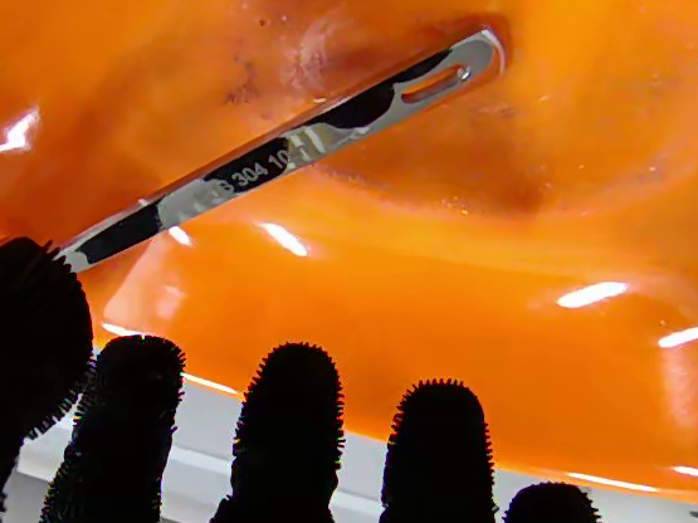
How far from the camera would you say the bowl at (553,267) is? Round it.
about 6 inches
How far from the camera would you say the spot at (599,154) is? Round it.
about 5 inches
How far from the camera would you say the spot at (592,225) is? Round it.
about 6 inches
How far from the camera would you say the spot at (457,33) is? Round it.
about 4 inches
